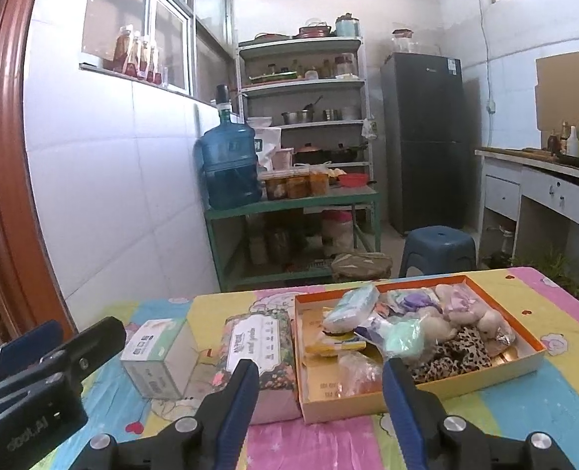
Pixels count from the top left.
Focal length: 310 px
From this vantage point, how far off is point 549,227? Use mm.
1054 millimetres
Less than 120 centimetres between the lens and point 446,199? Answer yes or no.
No
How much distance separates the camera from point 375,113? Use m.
2.517 metres
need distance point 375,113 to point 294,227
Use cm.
129.9 centimetres
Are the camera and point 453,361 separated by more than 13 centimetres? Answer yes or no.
Yes
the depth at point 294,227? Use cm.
224.8 centimetres
